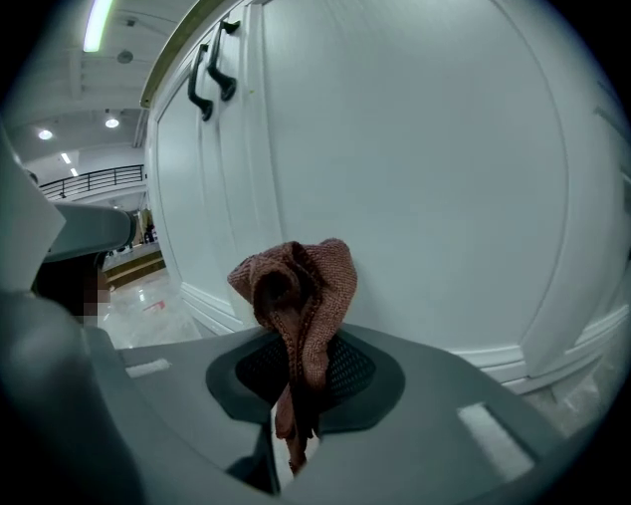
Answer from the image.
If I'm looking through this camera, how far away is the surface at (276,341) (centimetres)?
7.7
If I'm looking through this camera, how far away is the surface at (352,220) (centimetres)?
8.5
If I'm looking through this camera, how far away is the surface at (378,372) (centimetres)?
4.6
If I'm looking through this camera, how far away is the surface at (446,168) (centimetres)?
5.5
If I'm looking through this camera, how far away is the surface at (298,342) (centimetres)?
7.9
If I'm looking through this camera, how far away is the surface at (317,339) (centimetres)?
7.6
